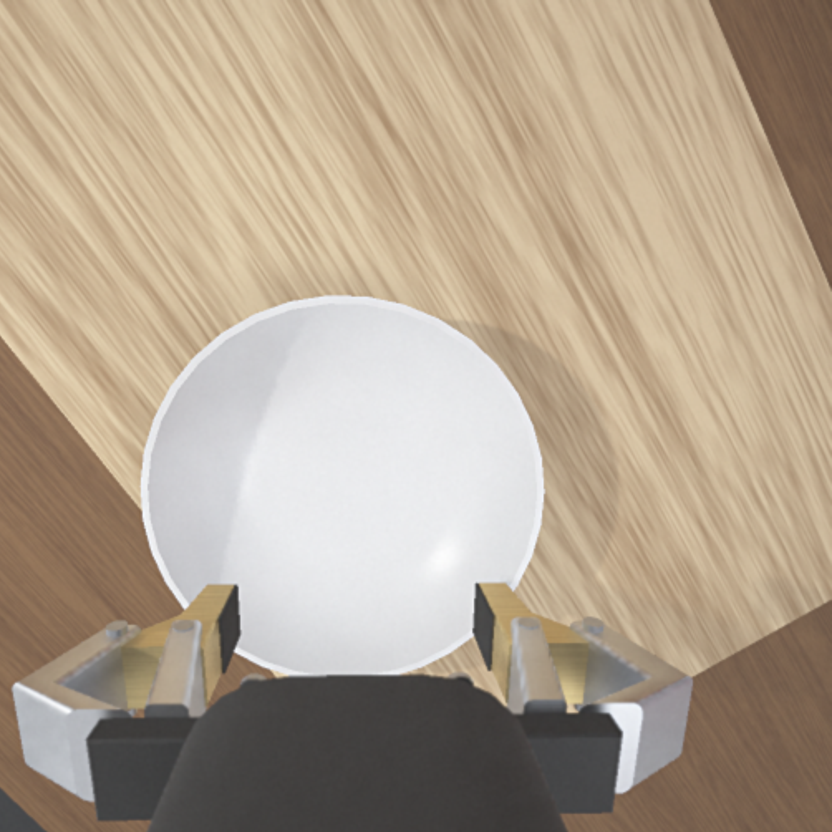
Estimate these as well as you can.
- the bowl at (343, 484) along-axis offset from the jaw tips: 119 mm
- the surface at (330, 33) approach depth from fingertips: 123 mm
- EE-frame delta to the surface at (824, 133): right: 213 mm, then up: 166 mm, then forward: 125 mm
